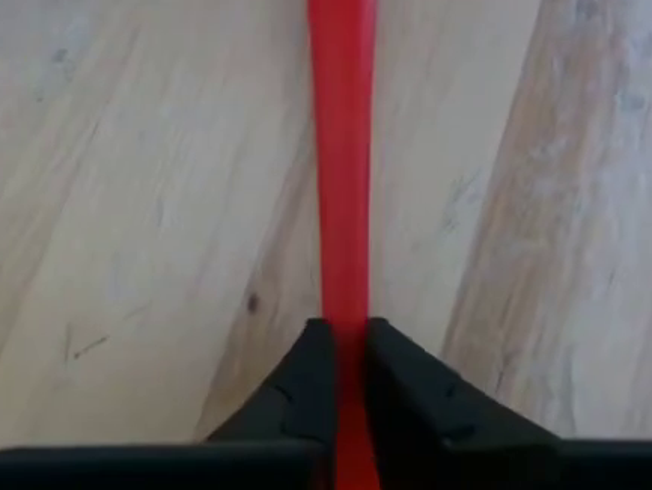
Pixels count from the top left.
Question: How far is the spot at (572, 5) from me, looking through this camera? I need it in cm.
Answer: Depth: 12.3 cm.

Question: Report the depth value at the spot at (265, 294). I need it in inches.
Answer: I'd say 4.1 in.

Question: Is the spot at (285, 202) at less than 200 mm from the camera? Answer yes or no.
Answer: Yes.

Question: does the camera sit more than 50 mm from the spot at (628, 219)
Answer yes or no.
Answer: Yes.

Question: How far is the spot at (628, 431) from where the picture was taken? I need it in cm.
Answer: Close to 11.1 cm.

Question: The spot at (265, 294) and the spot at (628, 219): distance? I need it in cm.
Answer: Straight line: 8.7 cm.

